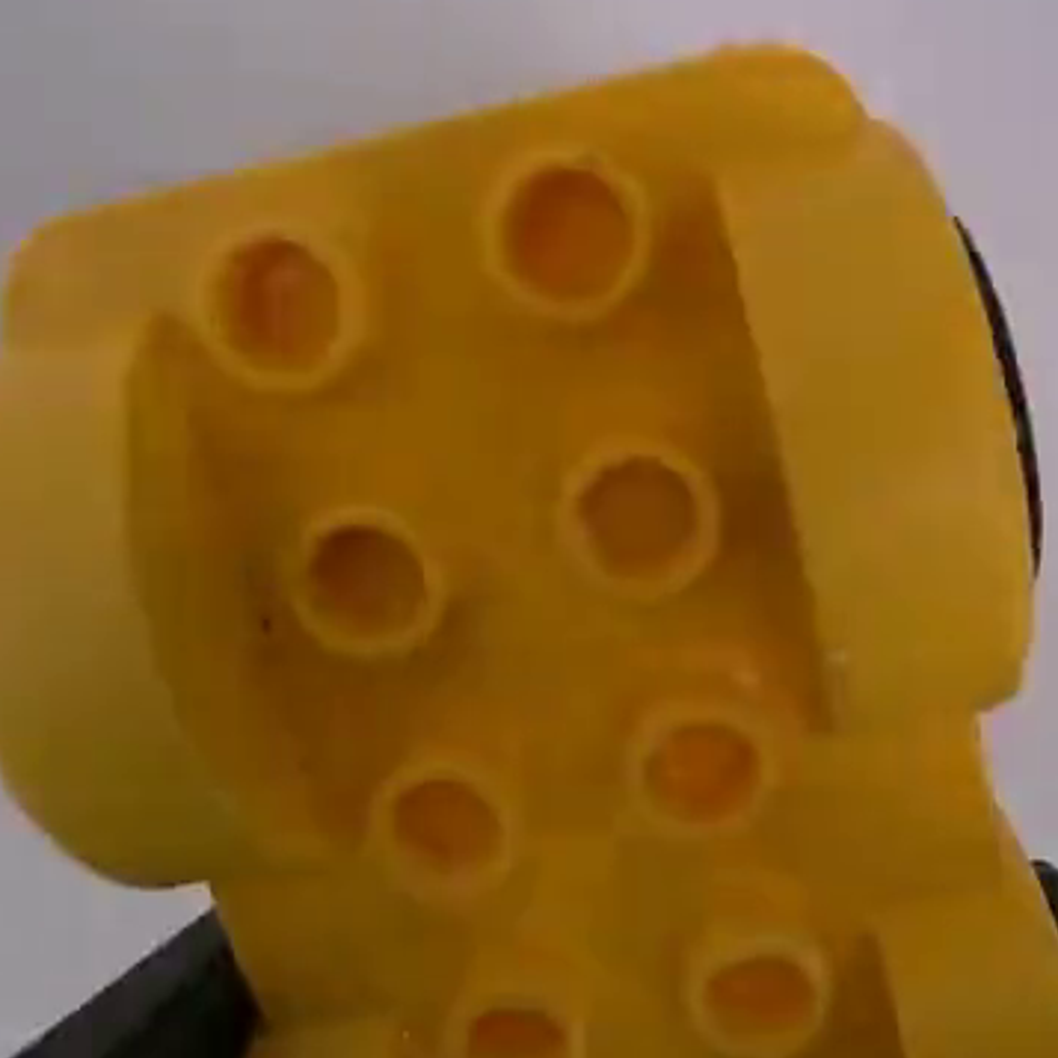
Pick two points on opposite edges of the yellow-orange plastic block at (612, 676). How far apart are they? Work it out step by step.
Physical size ≈ 5.4 cm
Opposite edges: (2, 768), (1027, 615)
Apparent size = sqrt((1027 - 2)^2 + (768 - 615)^2) = 1036 px
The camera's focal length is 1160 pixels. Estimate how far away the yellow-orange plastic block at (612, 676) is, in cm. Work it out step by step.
Distance from the camera = focal length * physical size / apparent size = 1160 * 5.4 / 1036 = 6.0 cm
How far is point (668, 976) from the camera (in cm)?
7.2
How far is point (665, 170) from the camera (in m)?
0.06
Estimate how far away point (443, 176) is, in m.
0.06
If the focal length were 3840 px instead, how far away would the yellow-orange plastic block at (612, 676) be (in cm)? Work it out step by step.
Distance from the camera = focal length * physical size / apparent size = 3840 * 5.4 / 1036 = 20.0 cm
